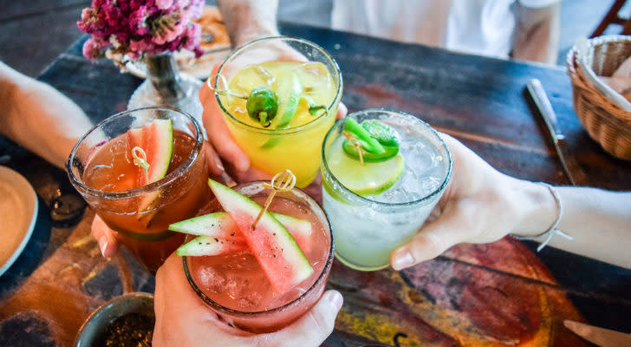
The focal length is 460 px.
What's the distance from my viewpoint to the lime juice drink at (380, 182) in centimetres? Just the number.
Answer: 29.8
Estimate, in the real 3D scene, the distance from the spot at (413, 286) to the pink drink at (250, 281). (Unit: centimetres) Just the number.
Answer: 13.7
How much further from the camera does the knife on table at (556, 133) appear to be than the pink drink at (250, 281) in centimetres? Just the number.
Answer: 17.4
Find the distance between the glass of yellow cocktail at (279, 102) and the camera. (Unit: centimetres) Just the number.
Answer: 32.5
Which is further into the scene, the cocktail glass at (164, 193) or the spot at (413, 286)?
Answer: spot at (413, 286)
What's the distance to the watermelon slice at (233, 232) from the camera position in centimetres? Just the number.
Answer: 26.6
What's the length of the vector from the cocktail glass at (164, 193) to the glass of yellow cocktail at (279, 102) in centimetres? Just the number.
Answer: 10.2
